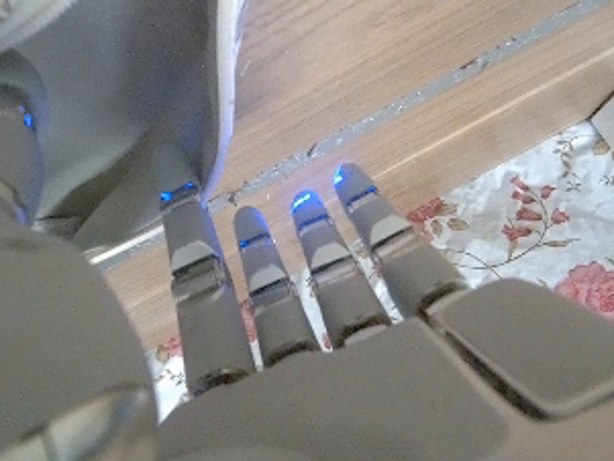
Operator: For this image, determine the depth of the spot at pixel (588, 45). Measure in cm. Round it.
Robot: Somewhere near 37 centimetres.
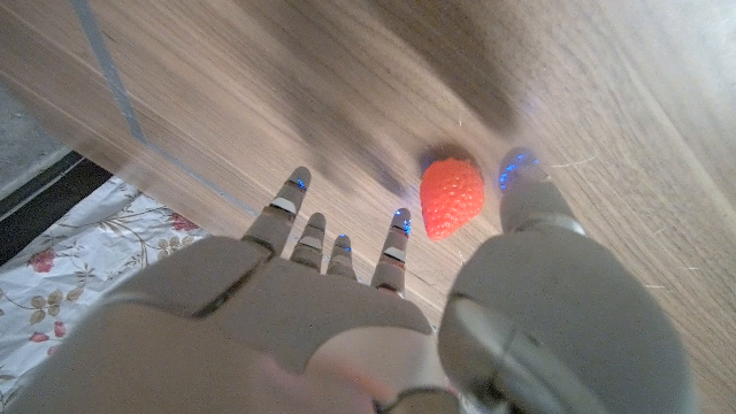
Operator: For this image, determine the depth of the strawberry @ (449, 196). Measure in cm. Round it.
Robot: Somewhere near 14 centimetres.
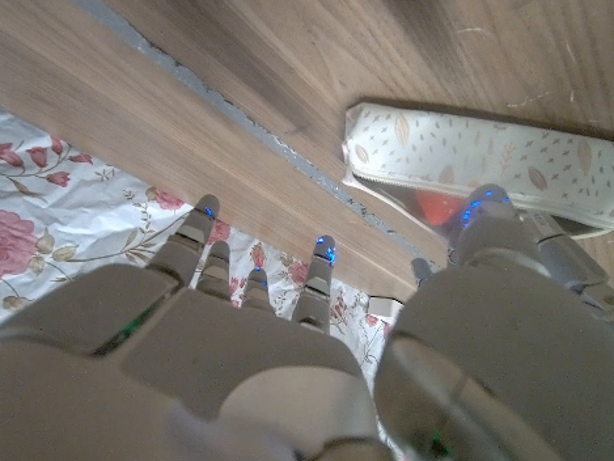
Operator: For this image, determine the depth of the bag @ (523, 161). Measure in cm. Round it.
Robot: Somewhere near 17 centimetres.
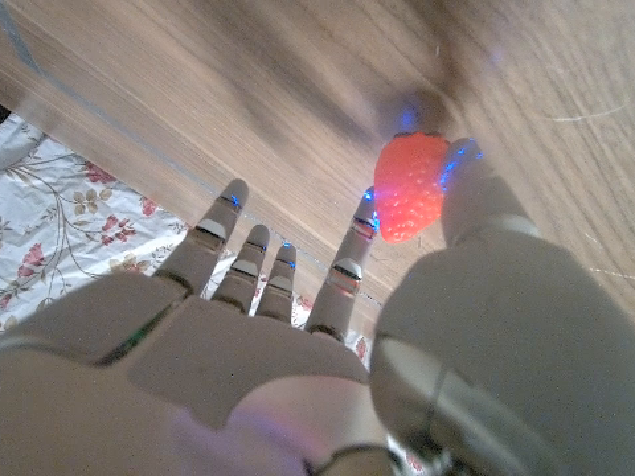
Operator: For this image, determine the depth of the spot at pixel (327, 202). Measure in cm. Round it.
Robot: Somewhere near 27 centimetres.
